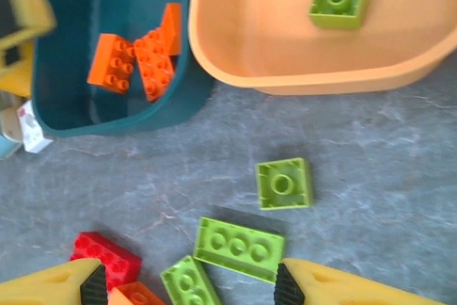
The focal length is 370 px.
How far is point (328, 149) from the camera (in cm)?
25.2
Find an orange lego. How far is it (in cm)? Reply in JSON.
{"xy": [111, 72], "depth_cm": 33.5}
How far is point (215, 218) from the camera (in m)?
0.286
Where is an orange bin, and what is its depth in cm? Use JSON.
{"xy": [255, 39], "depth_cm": 29.1}
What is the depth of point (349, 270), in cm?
23.3
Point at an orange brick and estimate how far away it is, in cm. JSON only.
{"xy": [171, 20], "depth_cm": 30.7}
